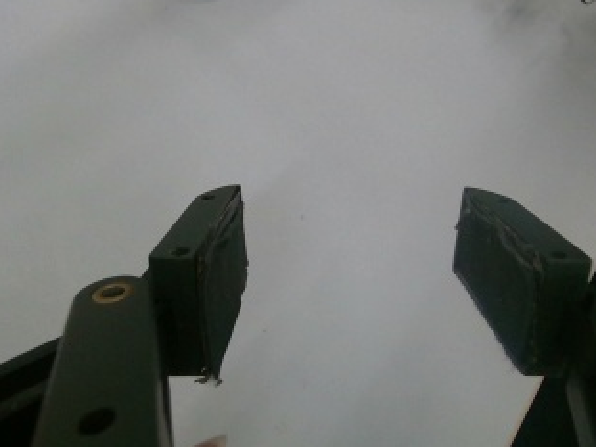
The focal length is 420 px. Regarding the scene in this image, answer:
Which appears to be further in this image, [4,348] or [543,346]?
[4,348]

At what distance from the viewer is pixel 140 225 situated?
187 mm

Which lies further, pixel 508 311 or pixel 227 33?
pixel 227 33

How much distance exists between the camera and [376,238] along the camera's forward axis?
0.21m

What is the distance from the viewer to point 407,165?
22.7 cm

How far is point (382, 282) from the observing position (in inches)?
7.76

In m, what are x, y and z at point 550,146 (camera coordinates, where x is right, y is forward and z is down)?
(0.162, 0.255, -0.049)

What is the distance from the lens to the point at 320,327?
18.3 centimetres

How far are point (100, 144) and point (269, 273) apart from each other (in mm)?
98

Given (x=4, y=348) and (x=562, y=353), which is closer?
(x=562, y=353)

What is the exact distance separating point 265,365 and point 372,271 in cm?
6.6

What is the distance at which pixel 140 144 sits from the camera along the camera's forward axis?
7.95 inches

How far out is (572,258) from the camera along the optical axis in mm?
75

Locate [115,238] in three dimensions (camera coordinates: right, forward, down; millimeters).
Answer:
(-77, 183, 7)

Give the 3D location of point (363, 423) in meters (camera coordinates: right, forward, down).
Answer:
(0.027, 0.171, 0.083)

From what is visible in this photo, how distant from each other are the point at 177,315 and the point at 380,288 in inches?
5.22

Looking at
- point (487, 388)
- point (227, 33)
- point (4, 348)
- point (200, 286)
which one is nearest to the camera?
point (200, 286)

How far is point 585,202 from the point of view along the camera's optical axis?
24.2cm

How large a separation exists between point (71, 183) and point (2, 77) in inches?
2.56

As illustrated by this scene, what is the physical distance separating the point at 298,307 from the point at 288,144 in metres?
0.09

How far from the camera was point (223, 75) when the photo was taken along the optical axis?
22.7 centimetres

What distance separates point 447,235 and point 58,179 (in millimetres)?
187

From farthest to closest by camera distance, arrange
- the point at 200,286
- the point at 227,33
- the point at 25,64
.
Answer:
the point at 227,33 → the point at 25,64 → the point at 200,286
